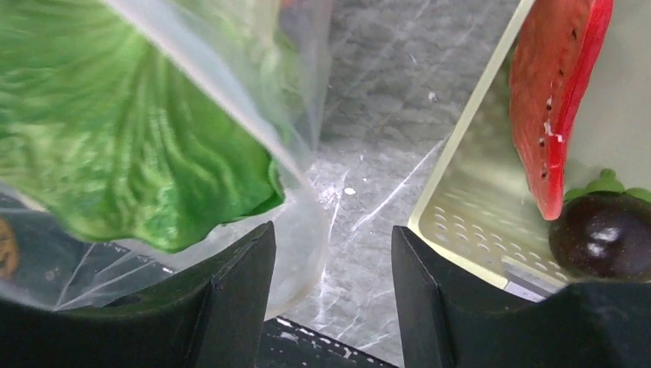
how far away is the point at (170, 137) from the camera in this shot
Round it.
Maybe 15 centimeters.
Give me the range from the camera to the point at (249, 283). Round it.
Roughly 11 centimeters from the viewpoint.
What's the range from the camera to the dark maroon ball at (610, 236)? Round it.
Close to 21 centimeters.
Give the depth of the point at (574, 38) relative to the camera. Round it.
Roughly 18 centimeters.
